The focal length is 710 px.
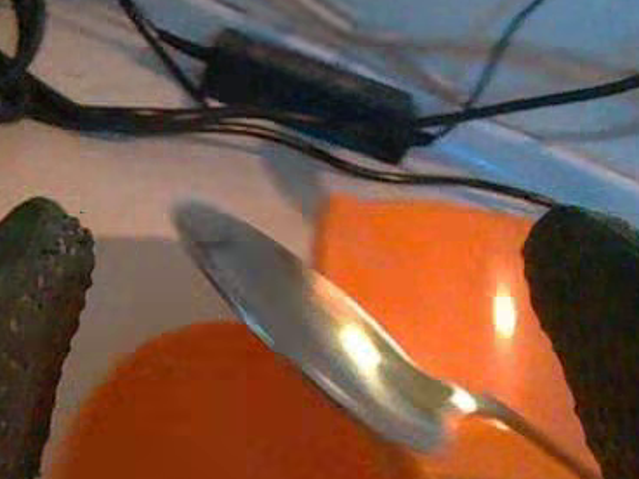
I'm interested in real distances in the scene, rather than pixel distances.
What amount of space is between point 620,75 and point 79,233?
395 mm

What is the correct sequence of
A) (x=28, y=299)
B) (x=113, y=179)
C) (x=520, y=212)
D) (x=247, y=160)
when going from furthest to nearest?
(x=520, y=212), (x=247, y=160), (x=113, y=179), (x=28, y=299)

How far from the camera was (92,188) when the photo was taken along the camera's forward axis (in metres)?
0.28

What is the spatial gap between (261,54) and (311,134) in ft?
0.18

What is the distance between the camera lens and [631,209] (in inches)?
18.15

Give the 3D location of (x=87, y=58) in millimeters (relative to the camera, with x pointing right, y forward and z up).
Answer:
(-130, 377, 101)

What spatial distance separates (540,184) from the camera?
0.46 metres

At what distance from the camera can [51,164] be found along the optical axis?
0.28m

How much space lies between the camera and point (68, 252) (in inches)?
3.58

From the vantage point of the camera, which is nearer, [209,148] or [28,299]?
[28,299]

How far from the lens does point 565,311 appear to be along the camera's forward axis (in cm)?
9.8

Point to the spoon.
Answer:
[325,334]

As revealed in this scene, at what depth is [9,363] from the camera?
0.233 feet

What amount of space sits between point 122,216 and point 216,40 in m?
0.17

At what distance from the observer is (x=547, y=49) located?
419mm

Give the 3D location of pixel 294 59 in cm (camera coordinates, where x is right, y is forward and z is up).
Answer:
(-1.6, 42.2, 10.9)

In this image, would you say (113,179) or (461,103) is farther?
(461,103)

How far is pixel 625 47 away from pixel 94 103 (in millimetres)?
298
